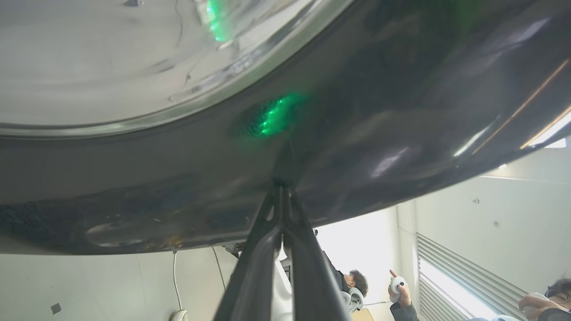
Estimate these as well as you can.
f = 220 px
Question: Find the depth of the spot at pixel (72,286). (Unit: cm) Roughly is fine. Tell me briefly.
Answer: The spot at pixel (72,286) lies at roughly 48 cm from the camera.

